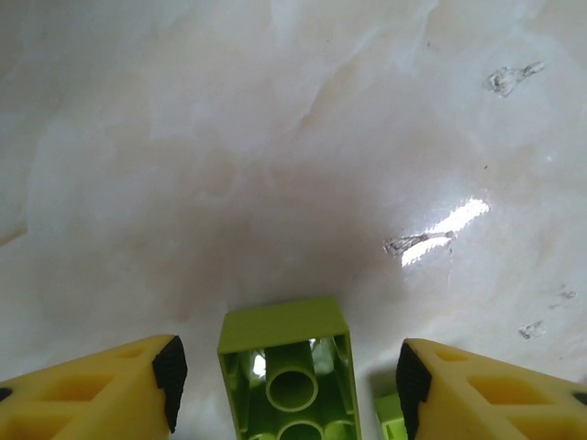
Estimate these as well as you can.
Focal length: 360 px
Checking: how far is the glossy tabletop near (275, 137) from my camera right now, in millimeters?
96 mm

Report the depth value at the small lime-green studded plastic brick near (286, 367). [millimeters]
90 mm

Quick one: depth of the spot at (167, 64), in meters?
0.090 m

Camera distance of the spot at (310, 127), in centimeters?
9.6 cm

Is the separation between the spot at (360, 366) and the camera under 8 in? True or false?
True

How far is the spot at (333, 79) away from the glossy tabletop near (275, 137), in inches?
0.8 in

